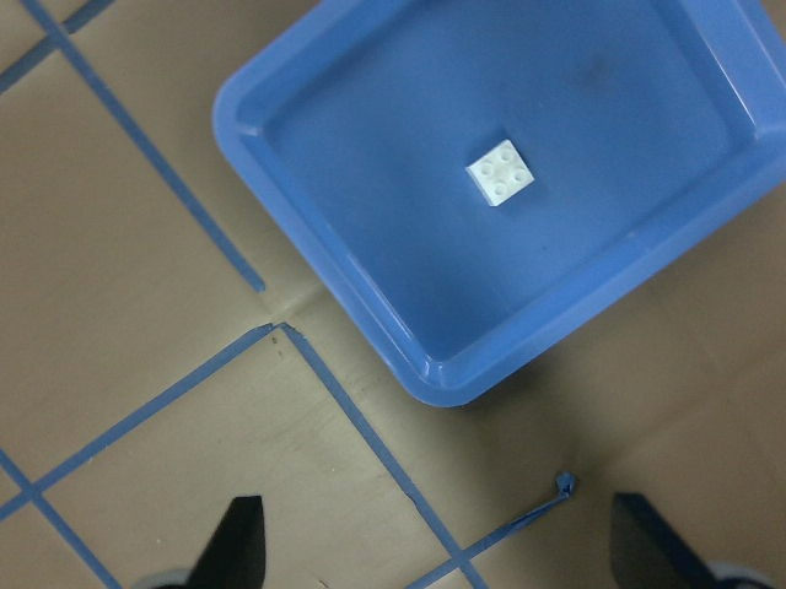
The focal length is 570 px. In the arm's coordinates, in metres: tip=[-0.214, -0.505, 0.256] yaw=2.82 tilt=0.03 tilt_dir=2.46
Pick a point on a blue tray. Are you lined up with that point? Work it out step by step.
Blue tray: at (640, 107)
Going straight down, the gripper lands at: (406, 332)
Offset right in the image ≈ 0.167 m
Offset up in the image ≈ 0.157 m
Image right, in the arm's axes = (cos(yaw), sin(yaw)) = (cos(2.82), sin(2.82)) = (-0.949, 0.316)
Image up, in the arm's axes = (-sin(yaw), cos(yaw)) = (-0.316, -0.949)
Move = offset right × image right + offset up × image up = 0.167 × (-0.949, 0.316) + 0.157 × (-0.316, -0.949) = (-0.208, -0.096) m
Target = tip + move = (-0.214, -0.505) + (-0.208, -0.096) = (-0.422, -0.601) m
Distance to move = √((-0.208)² + (-0.096)²) = 0.229 m
Lined up (within 0.02 m)? 0.229 ≥ 0.02, so no
